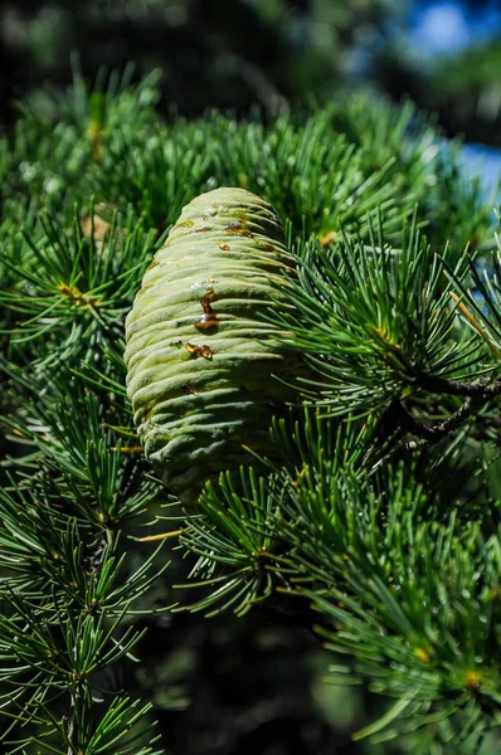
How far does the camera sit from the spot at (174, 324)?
about 0.395 m

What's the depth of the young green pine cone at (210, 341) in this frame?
about 0.391 m

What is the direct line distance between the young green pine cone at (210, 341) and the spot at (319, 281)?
about 0.034 m

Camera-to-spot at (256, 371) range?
about 0.390 m

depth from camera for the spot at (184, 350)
about 0.392 m

